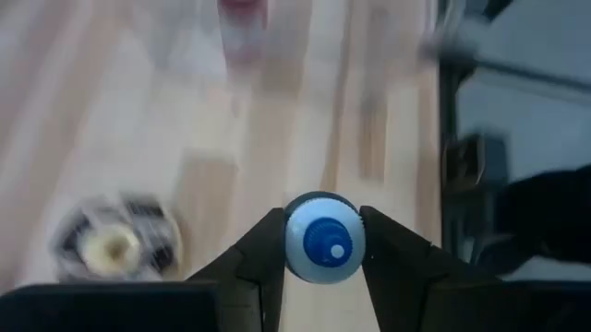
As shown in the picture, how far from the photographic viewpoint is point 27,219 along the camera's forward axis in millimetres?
224

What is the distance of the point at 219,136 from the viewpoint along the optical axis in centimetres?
26.4

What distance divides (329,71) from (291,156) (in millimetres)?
100

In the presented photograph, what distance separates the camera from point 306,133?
0.276 metres

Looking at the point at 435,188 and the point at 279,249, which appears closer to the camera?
the point at 279,249

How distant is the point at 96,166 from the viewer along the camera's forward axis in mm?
243

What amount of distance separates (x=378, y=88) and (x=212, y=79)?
16.2 cm

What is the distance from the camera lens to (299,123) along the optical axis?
0.913 ft

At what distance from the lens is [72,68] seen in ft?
0.869

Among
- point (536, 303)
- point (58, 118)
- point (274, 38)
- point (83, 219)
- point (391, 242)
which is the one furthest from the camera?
point (274, 38)

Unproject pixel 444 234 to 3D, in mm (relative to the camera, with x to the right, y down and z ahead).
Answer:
(131, 59, 265)

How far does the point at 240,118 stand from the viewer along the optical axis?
27.2cm

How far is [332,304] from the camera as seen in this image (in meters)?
0.235

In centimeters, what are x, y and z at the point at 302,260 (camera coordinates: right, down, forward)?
(0.2, 2.8, 9.0)

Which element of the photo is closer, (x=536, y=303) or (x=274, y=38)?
(x=536, y=303)

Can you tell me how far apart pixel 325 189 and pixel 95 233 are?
0.175m

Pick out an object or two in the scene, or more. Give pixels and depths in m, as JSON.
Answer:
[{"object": "blue cap", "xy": [322, 242], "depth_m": 0.087}]

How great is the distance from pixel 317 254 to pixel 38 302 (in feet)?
0.211
